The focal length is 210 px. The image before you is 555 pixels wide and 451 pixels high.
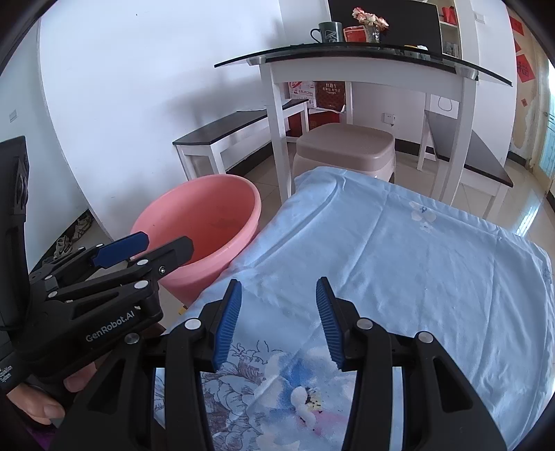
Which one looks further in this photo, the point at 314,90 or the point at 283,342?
the point at 314,90

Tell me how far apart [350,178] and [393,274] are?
18.3cm

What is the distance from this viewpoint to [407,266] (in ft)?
0.743

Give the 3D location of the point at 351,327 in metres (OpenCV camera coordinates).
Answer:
(0.029, 0.039, 0.075)

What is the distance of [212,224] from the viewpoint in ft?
1.450

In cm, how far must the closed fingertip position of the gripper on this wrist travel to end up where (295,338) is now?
9.3

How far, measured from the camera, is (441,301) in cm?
18.2

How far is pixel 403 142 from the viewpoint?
144.5 cm

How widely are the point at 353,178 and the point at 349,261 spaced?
6.40 inches

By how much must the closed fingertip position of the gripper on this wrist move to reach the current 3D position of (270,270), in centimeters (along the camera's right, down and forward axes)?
(-1.0, 1.4, 12.5)

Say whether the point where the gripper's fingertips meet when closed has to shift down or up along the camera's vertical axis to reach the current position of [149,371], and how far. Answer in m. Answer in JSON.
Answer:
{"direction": "down", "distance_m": 0.019}

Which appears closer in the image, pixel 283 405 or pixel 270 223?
pixel 283 405

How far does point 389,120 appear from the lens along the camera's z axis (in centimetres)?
140.7

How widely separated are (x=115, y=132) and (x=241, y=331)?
3.172 feet

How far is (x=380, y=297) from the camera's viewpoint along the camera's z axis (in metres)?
0.206

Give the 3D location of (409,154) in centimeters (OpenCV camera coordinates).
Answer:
(110.2, -62.6, 147.4)

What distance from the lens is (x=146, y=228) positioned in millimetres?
333

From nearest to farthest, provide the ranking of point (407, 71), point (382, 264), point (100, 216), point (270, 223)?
point (382, 264) < point (270, 223) < point (407, 71) < point (100, 216)

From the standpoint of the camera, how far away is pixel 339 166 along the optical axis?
52.8cm

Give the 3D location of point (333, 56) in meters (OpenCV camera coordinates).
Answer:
(0.148, -0.463, 0.422)

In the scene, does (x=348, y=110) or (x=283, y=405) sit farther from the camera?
(x=348, y=110)

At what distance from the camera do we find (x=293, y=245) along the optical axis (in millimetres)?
279

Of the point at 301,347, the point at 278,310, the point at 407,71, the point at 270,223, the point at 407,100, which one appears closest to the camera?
the point at 301,347

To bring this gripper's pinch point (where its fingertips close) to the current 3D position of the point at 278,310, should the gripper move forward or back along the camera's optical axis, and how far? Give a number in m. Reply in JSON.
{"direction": "forward", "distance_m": 0.085}

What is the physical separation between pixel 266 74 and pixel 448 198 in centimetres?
69.0

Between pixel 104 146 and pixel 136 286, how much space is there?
95.8cm

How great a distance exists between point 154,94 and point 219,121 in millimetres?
416
